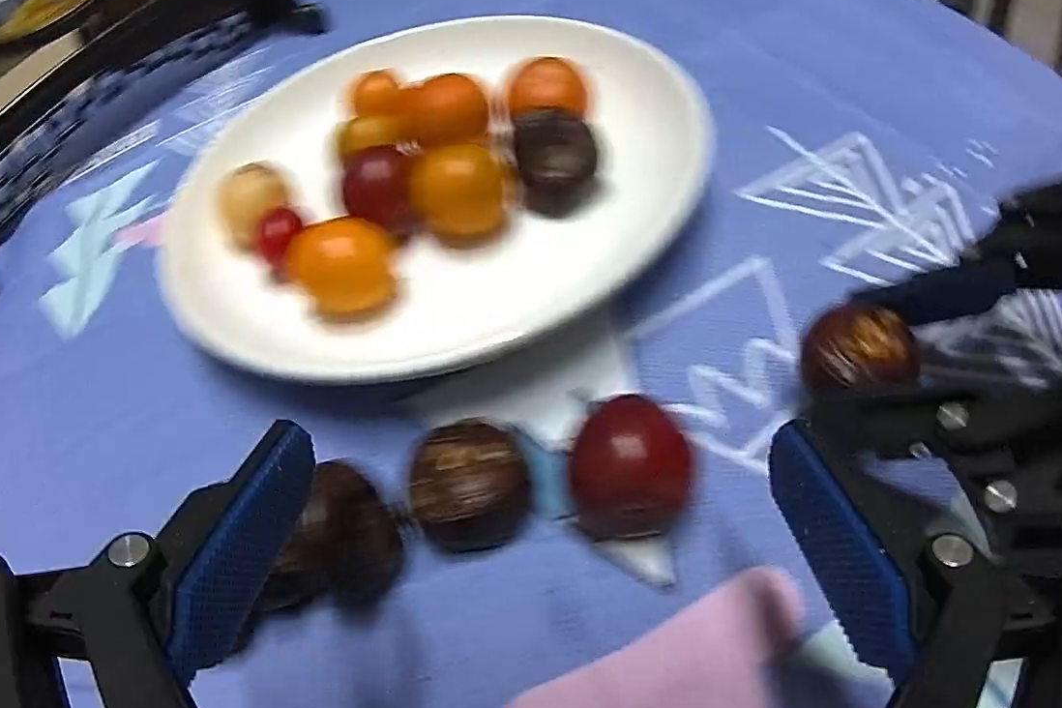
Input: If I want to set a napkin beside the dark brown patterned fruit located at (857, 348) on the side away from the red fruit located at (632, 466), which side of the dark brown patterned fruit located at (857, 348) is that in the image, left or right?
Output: Right
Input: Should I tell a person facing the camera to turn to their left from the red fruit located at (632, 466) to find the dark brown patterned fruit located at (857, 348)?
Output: Yes
